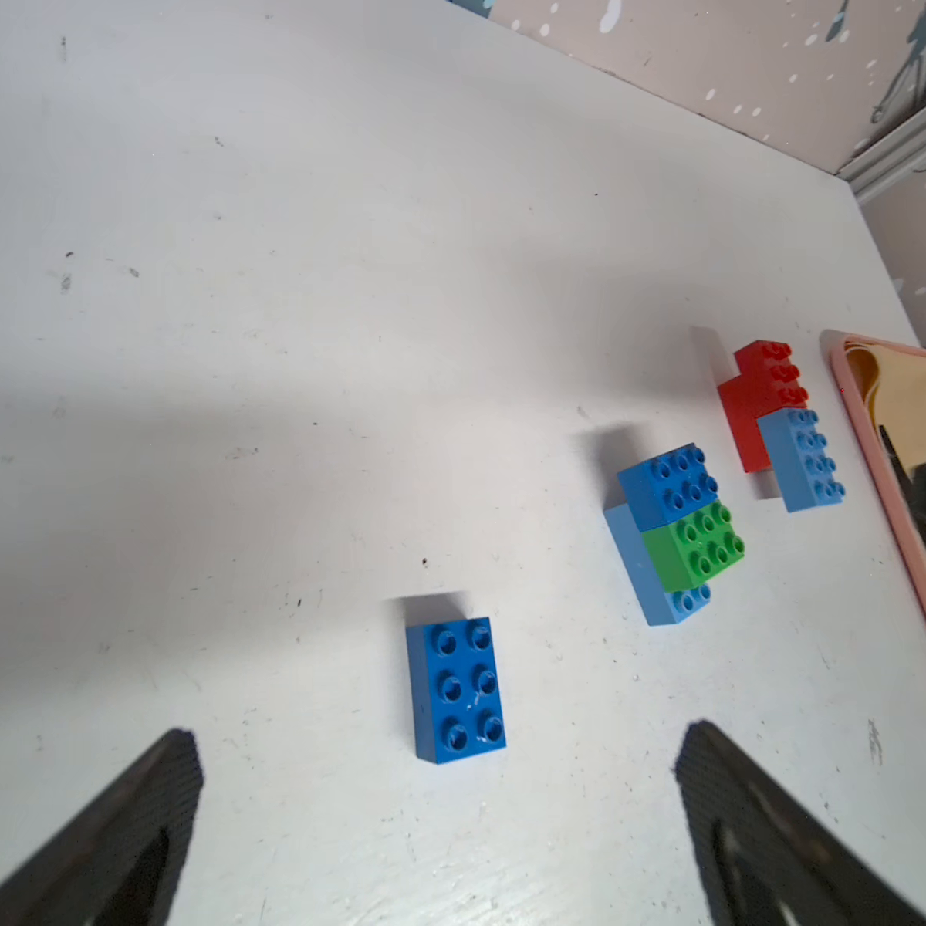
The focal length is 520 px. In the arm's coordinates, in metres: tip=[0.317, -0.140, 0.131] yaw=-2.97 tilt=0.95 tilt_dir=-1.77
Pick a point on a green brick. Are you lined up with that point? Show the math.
Green brick: at (696, 548)
Where the gripper would land if lowered straight down: (288, 715)
Gap right in the image ≈ 0.192 m
Gap up in the image ≈ 0.070 m
Image right, in the arm's axes = (cos(yaw), sin(yaw)) = (cos(-2.97), sin(-2.97)) = (-0.985, -0.171)
Image up, in the arm's axes = (-sin(yaw), cos(yaw)) = (0.171, -0.985)
Move = gap right · image right + gap up · image up = 0.192 · (-0.985, -0.171) + 0.070 · (0.171, -0.985) = (-0.177, -0.102) m
Target = tip + move = (0.317, -0.140) + (-0.177, -0.102) = (0.140, -0.242) m
Length of the move = √((-0.177)² + (-0.102)²) = 0.204 m
Lined up (within 0.02 m)? 0.204 ≥ 0.02, so no
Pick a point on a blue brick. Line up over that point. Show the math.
Blue brick: at (449, 650)
Where the gripper would land if lowered straight down: (288, 715)
Gap right in the image ≈ 0.058 m
Gap up in the image ≈ 0.022 m
Image right, in the arm's axes = (cos(yaw), sin(yaw)) = (cos(-2.97), sin(-2.97)) = (-0.985, -0.171)
Image up, in the arm's axes = (-sin(yaw), cos(yaw)) = (0.171, -0.985)
Move = gap right · image right + gap up · image up = 0.058 · (-0.985, -0.171) + 0.022 · (0.171, -0.985) = (-0.053, -0.032) m
Target = tip + move = (0.317, -0.140) + (-0.053, -0.032) = (0.264, -0.172) m
Length of the move = √((-0.053)² + (-0.032)²) = 0.062 m
Lined up to begin with (within 0.02 m)? 0.062 ≥ 0.02, so no
